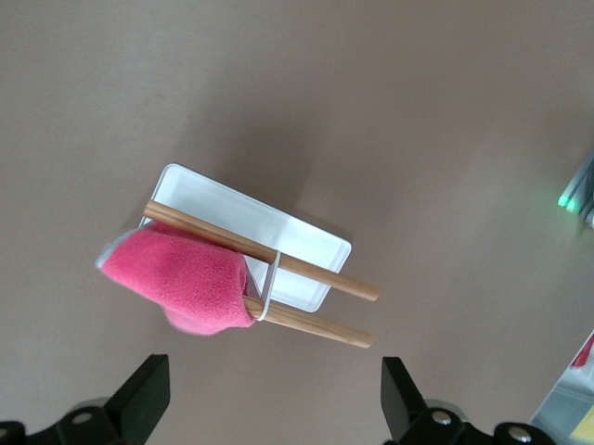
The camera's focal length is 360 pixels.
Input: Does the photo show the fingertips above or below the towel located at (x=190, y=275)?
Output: In the photo, the fingertips are below the towel located at (x=190, y=275).
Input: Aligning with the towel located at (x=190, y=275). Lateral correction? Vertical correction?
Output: Slide 7.2 centimetres to the left and 1.6 centimetres up.
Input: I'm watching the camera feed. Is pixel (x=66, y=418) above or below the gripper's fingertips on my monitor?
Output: In the image, pixel (x=66, y=418) is below the gripper's fingertips.
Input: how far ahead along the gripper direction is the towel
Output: About 10.8 centimetres.
